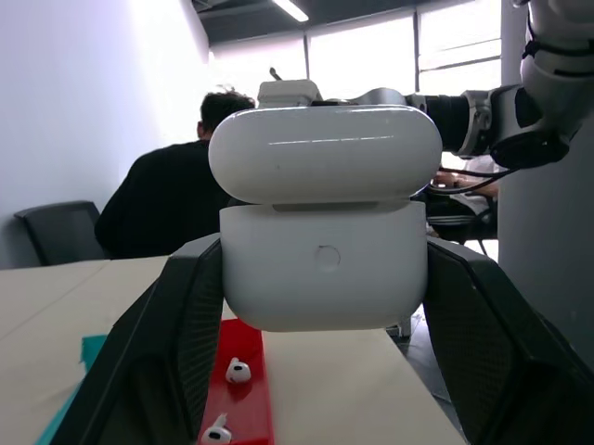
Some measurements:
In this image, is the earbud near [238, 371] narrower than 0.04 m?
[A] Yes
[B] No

A

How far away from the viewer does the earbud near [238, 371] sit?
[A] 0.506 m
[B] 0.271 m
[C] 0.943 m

B

